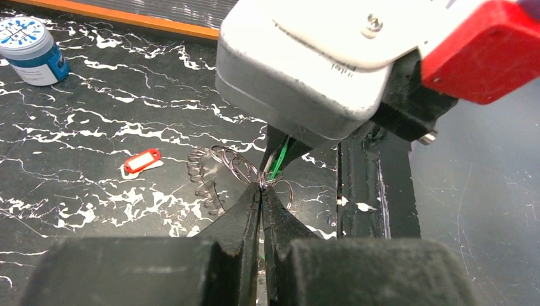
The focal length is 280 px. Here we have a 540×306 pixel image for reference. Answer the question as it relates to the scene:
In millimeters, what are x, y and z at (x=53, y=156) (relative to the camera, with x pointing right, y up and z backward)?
(-278, -1, -358)

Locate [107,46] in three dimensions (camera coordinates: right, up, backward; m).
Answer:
(-0.267, 0.185, -0.463)

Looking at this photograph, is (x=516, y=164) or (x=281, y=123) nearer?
(x=281, y=123)

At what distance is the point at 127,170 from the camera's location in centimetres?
36.1

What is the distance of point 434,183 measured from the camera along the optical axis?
1.450ft

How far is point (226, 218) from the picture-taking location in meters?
0.09

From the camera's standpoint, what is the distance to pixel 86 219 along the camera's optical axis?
1.075 feet

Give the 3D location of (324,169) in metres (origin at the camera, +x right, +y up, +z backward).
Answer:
(0.090, -0.021, -0.419)

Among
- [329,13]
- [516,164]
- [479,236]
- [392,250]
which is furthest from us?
[516,164]

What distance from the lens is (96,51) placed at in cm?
45.4

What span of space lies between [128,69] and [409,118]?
1.569 ft

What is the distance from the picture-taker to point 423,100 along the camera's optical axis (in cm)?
6.6

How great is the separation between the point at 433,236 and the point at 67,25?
2.238 ft

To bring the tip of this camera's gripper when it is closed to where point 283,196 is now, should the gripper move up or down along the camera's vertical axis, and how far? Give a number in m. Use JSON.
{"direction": "down", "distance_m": 0.038}

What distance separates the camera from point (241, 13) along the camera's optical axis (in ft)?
0.21

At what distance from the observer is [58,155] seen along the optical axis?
1.179 ft

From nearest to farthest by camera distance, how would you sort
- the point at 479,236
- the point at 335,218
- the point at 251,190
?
the point at 251,190 → the point at 335,218 → the point at 479,236

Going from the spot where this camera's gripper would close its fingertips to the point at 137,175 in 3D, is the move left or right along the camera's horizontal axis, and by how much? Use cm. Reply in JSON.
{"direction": "left", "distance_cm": 16.6}

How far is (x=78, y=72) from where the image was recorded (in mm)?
428

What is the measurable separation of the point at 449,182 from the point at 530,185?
0.535 feet

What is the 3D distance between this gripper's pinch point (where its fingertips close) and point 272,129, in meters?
0.04

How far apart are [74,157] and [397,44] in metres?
0.41

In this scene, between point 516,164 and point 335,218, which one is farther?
point 516,164

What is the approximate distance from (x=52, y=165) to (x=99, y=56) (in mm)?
201

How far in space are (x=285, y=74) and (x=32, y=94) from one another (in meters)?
0.48

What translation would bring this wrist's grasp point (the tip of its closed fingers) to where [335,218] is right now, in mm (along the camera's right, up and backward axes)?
(101, -69, -234)
